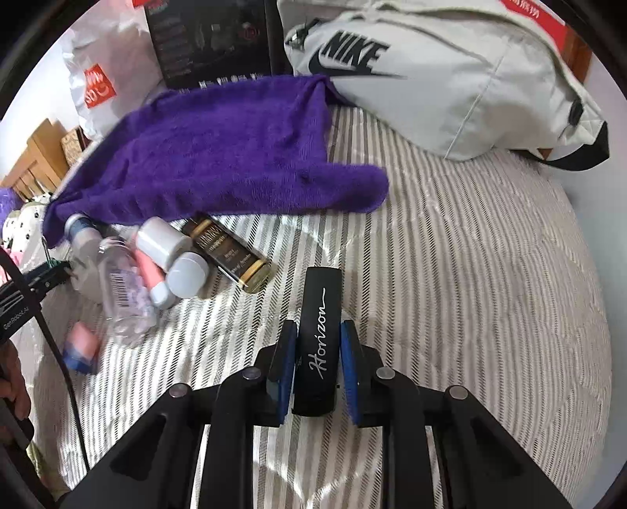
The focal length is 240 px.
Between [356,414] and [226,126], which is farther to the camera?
[226,126]

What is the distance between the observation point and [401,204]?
17.8 centimetres

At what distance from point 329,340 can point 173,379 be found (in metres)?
0.102

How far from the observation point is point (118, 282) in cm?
11.8

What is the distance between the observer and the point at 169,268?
135 mm

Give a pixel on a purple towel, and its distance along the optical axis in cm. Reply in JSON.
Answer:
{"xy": [219, 152], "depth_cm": 20.8}

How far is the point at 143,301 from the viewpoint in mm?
127

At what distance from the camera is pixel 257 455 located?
0.327 ft

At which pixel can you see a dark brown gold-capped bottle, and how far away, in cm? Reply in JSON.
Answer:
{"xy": [230, 250], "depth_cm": 15.1}

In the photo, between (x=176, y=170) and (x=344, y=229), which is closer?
(x=344, y=229)

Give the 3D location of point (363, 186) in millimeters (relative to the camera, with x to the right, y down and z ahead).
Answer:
(28, -50, 146)

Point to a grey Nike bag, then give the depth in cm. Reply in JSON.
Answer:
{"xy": [430, 74], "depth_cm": 14.3}

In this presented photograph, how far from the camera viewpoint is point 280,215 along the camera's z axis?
0.567 feet

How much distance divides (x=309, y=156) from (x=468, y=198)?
14.7cm

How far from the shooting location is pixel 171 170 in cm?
20.2

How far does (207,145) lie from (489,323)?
0.993 ft

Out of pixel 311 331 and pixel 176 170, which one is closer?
pixel 311 331

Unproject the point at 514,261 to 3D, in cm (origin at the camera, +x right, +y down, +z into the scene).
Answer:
(16.7, -0.4, 15.5)

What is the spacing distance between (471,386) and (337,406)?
8.6cm

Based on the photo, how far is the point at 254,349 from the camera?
5.12 inches
